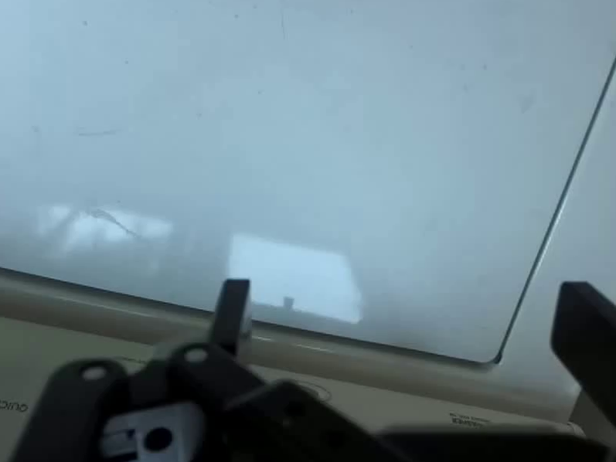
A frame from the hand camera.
the spot at 202,114 depth (from camera) ... 41.1 cm
camera-to-spot at 136,208 distance ... 43.0 cm
the spot at 127,212 range from camera ... 43.0 cm
point-to-point distance the spot at 314,277–the spot at 433,69 ... 18.3 cm
estimated depth of the spot at 47,107 ... 40.1 cm
